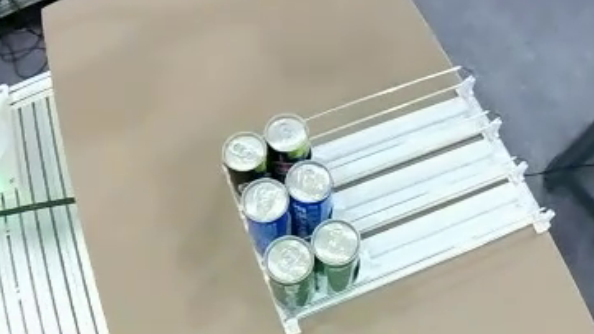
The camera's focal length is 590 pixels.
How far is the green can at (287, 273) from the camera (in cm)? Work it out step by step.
True size ≈ 4.8 cm
Edge pixels: (267, 273), (313, 273)
Apparent size = 313 - 267 = 46 px
Depth = focal length × true size / apparent size = 590 × 4.8 / 46 = 61.6 cm
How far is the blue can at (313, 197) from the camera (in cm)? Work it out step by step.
True size ≈ 4.5 cm
Edge pixels: (291, 201), (331, 195)
Apparent size = √((331 - 291)² + (201 - 195)²) = 40 px
Depth = focal length × true size / apparent size = 590 × 4.5 / 40 = 66.4 cm
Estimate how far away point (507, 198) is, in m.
0.779
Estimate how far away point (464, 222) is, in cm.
76.6
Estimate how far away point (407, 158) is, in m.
0.806
